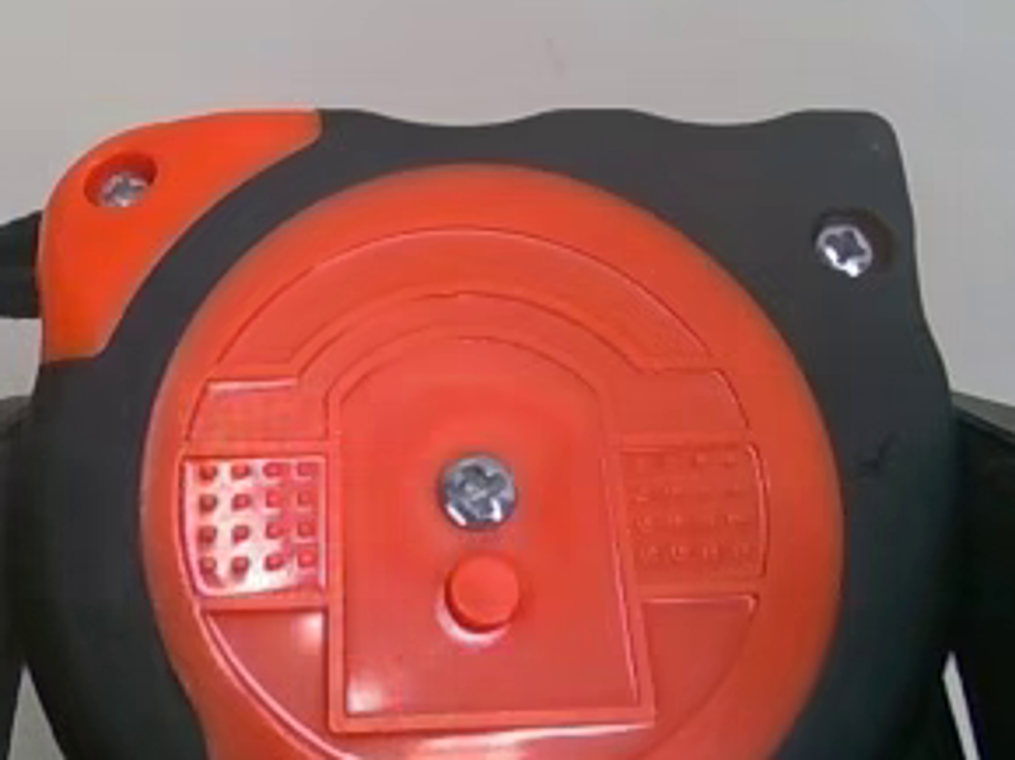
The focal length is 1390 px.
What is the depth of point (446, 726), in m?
0.076
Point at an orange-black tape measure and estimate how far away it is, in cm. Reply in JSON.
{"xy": [484, 625], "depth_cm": 7.8}
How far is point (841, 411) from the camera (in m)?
0.087
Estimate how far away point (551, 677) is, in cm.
7.8
